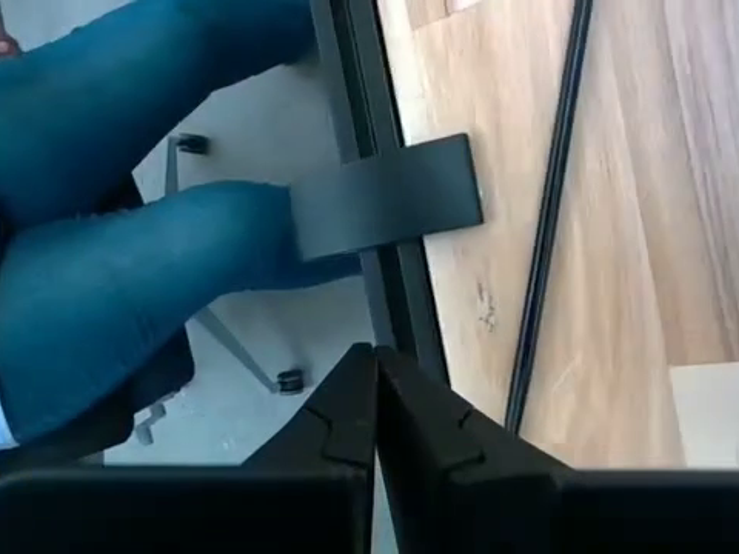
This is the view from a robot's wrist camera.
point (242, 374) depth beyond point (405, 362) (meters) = 1.030
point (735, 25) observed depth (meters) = 0.119
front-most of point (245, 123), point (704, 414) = point (704, 414)
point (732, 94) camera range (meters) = 0.121
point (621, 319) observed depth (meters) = 0.135
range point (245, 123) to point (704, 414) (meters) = 0.986
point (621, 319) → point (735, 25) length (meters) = 0.071
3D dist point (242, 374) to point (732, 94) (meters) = 1.104
